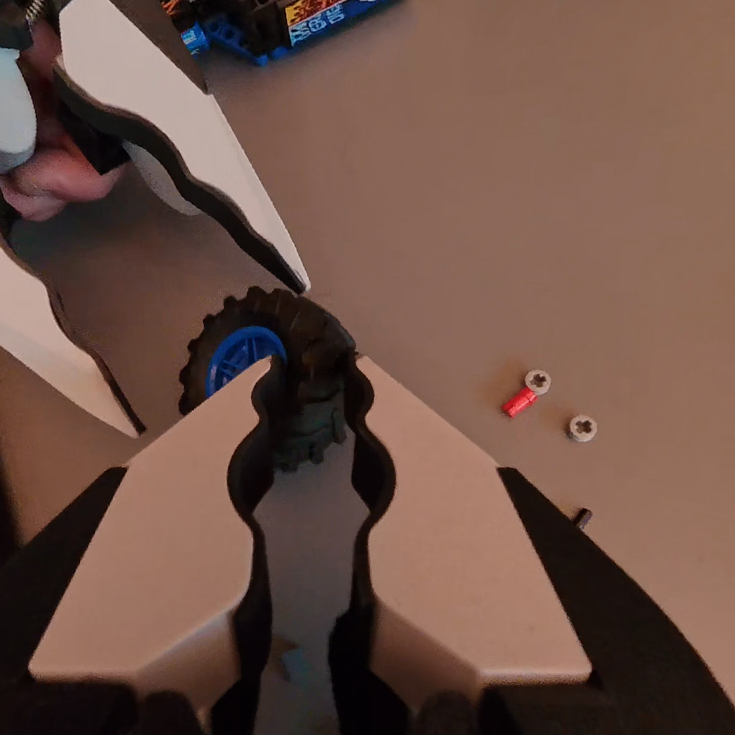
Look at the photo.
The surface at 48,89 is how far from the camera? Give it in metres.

0.183

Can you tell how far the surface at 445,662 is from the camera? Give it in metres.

0.063

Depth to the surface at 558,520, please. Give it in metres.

0.086

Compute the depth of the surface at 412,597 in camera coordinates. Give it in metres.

0.070

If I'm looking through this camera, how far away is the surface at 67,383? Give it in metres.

0.149

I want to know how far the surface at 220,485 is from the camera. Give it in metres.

0.086

